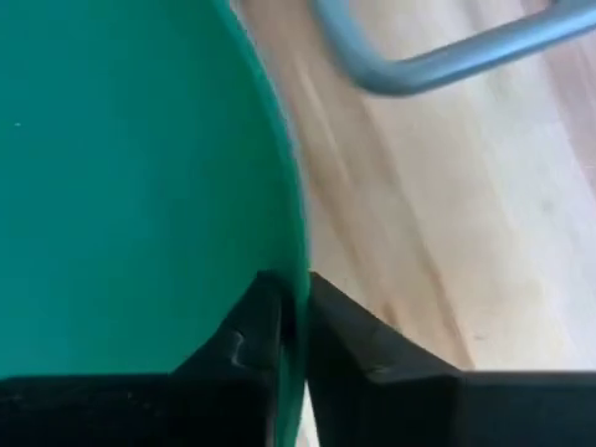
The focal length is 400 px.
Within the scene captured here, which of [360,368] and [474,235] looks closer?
[360,368]

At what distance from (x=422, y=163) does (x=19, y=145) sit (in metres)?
0.128

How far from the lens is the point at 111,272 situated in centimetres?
12.8

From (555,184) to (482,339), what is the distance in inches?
2.07

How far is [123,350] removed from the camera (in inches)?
5.10

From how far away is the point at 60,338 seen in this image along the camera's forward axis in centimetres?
13.0

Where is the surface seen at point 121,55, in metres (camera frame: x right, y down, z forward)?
(-0.053, -0.050, 0.117)

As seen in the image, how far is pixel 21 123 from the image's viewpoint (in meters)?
0.122

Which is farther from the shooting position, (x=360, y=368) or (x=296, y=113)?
(x=296, y=113)

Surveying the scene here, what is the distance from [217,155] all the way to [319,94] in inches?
1.54

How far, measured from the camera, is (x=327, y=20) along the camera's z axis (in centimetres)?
12.6

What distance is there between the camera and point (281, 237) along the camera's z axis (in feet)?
0.342

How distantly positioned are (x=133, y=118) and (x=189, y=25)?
3.2 centimetres

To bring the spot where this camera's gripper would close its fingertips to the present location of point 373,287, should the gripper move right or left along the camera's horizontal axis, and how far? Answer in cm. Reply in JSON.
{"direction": "right", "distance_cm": 2.2}

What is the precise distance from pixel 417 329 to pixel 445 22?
0.312 feet

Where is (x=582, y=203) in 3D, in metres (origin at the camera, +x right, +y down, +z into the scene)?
(0.086, -0.006, 0.129)

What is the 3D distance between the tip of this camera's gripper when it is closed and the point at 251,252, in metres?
0.018

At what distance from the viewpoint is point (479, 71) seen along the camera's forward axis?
0.417 ft

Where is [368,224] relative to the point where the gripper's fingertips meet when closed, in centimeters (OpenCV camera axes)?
(2.0, -1.8, 2.0)

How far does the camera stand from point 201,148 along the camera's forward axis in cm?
11.5

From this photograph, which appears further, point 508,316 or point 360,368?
point 508,316

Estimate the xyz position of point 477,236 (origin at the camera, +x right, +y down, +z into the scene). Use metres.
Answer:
(0.055, 0.004, 0.129)

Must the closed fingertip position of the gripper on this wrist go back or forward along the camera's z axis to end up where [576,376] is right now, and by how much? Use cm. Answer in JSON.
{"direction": "back", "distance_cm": 7.0}

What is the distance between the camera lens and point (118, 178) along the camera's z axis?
12.4cm
